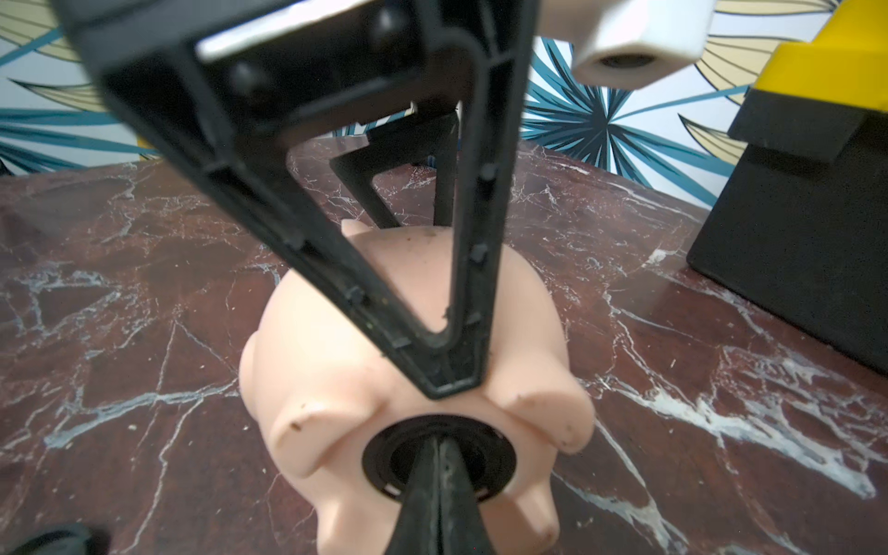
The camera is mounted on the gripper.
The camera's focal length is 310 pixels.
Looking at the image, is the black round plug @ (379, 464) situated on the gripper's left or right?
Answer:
Confirmed: left.
